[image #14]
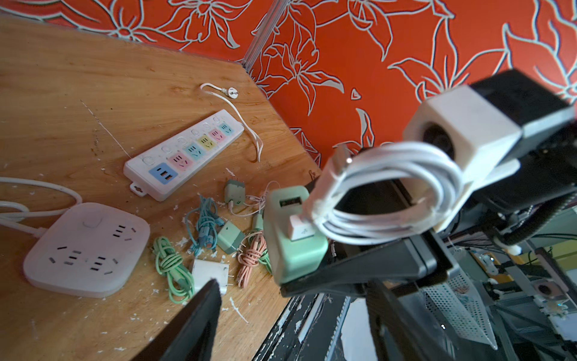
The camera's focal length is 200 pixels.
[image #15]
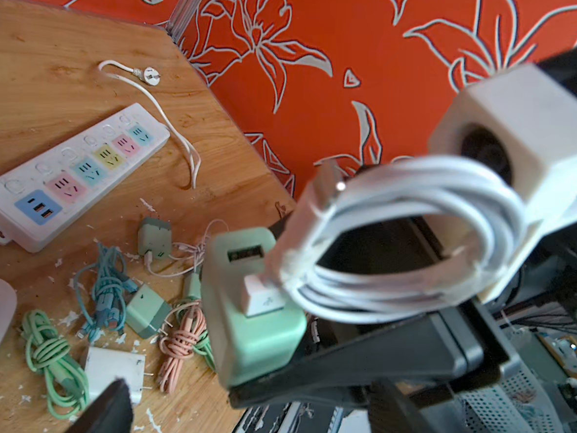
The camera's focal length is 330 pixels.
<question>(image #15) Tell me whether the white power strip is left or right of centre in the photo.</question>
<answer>Left</answer>
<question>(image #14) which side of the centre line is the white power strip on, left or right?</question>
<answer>Left</answer>
